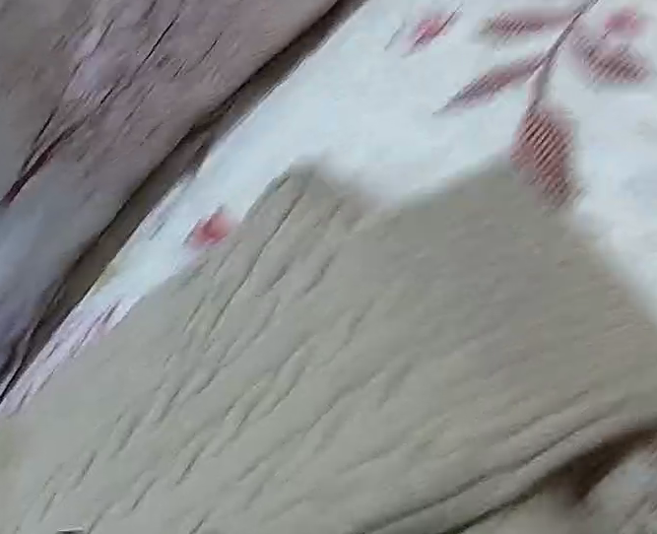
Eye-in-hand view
camera to the point at (397, 126) distance pls
Answer: 8.1 inches.
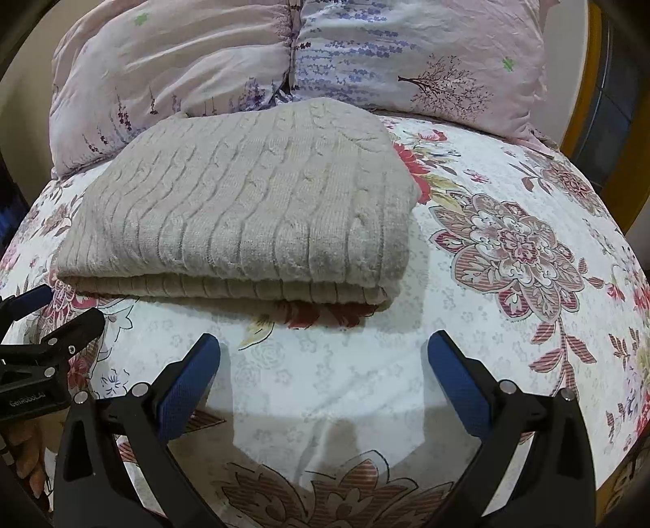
camera to the point at (247, 424) distance pls
Answer: 3.4 inches.
